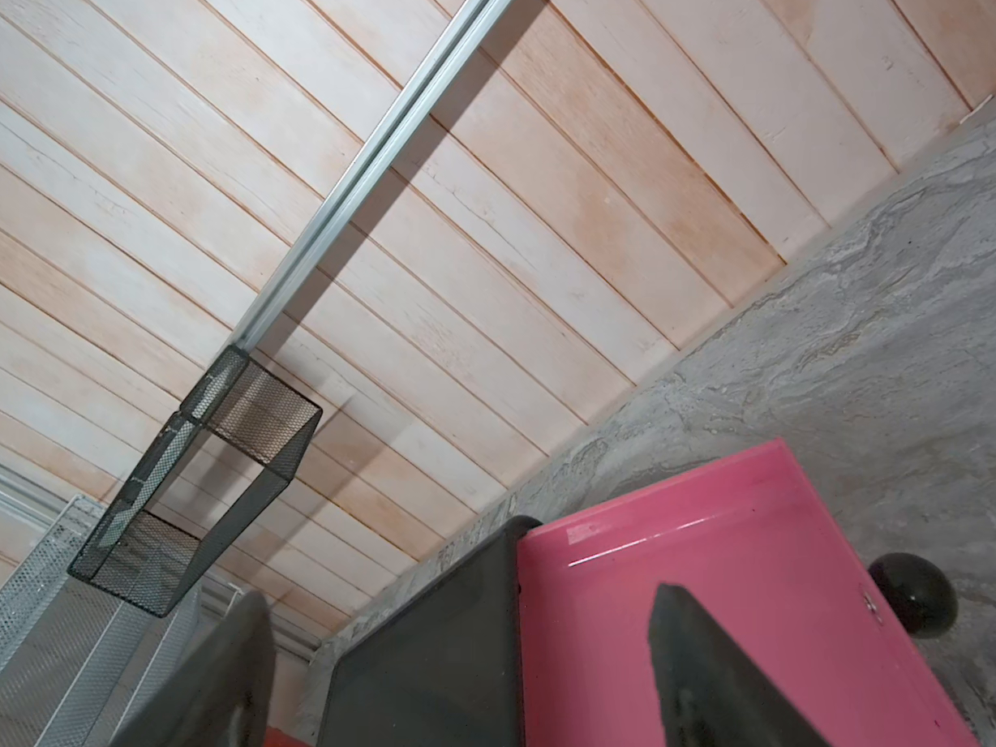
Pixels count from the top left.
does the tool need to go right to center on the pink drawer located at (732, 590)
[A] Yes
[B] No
[A]
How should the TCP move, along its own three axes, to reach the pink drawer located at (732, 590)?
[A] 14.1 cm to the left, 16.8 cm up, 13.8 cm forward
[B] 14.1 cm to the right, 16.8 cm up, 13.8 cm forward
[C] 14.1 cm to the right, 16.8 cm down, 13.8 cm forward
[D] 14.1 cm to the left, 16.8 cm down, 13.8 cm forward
[C]
